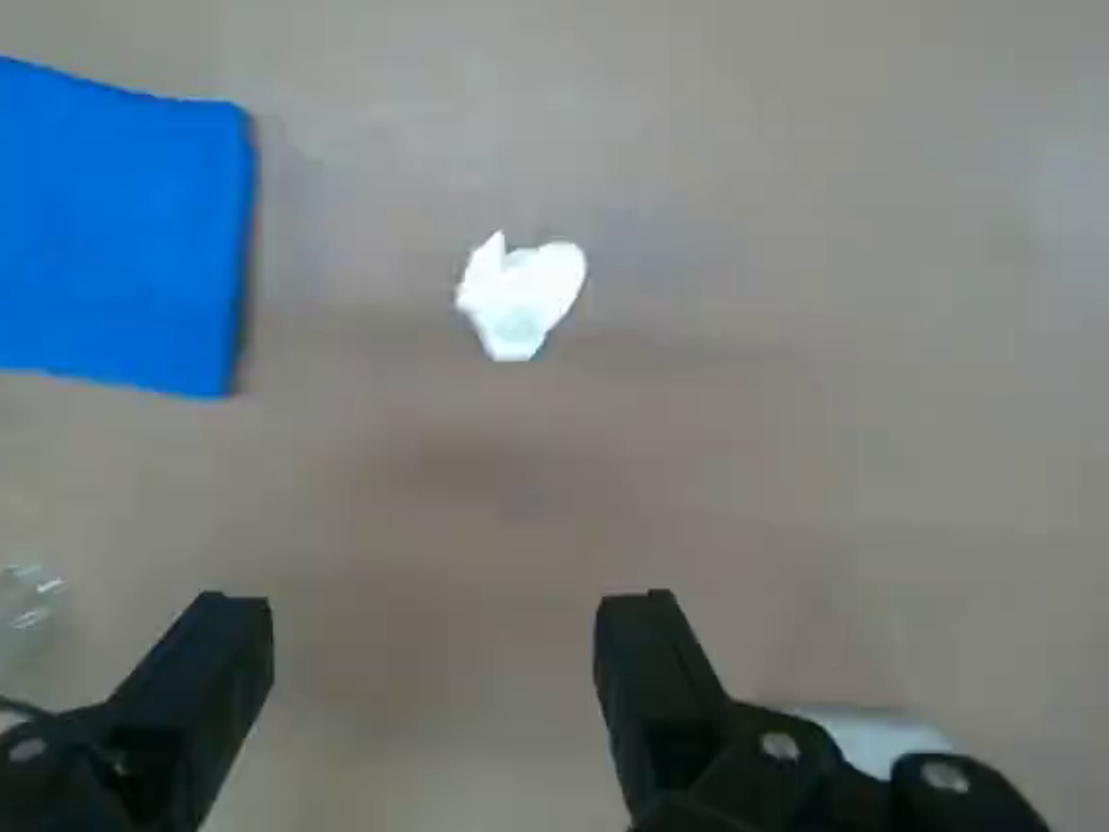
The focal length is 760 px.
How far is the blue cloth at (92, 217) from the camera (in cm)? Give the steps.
Physical size: about 18.3 cm
Edge pixels: (71, 375), (110, 87)
Size in pixels = sqrt((110 - 71)^2 + (375 - 87)^2) = 291 px
Depth = focal length * physical size / size in pixels = 760 * 18.3 / 291 = 47.8 cm
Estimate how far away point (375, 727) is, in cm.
56.0
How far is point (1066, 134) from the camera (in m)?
0.488
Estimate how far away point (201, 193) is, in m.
0.470
